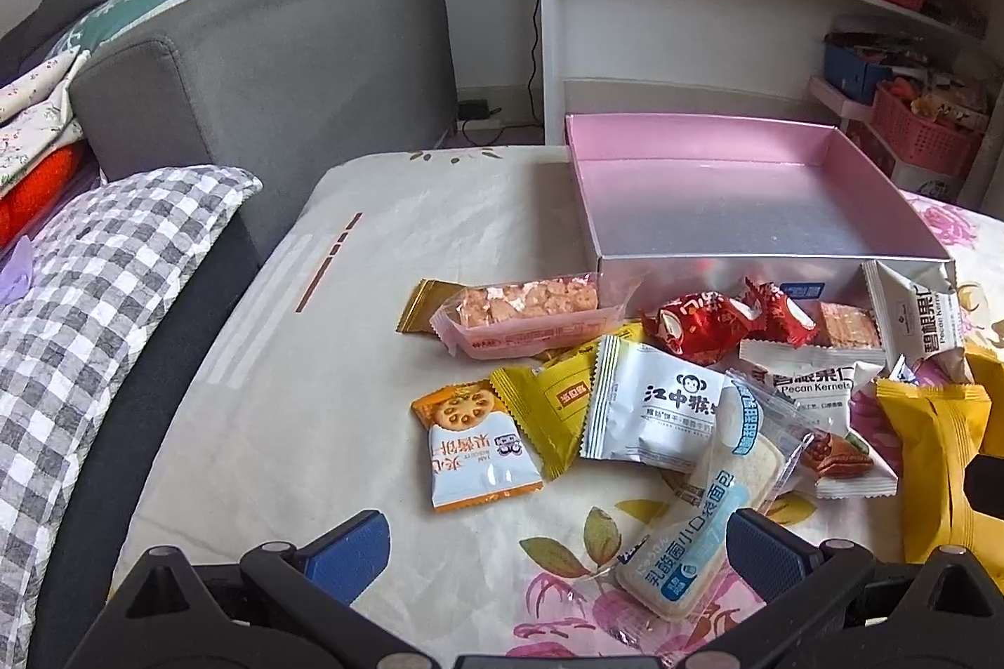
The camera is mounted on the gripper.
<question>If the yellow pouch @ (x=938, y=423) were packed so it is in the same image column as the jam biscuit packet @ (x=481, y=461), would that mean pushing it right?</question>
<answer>No.</answer>
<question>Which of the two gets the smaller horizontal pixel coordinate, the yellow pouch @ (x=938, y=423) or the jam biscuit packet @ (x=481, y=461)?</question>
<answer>The jam biscuit packet.</answer>
